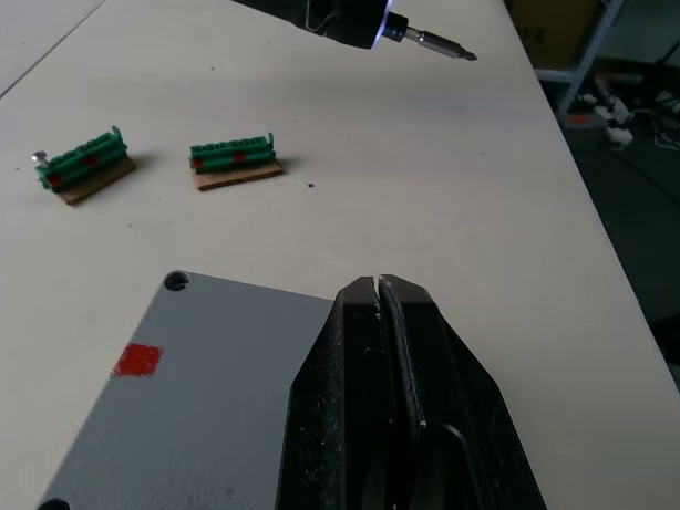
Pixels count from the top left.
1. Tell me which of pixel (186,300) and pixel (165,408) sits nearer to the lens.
Pixel (165,408)
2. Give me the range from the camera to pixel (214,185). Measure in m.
About 0.244 m
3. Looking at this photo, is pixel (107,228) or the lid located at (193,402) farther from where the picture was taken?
Pixel (107,228)
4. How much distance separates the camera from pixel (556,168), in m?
About 0.282 m
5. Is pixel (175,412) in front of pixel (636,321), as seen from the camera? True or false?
True
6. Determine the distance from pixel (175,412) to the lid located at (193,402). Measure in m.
About 0.005 m
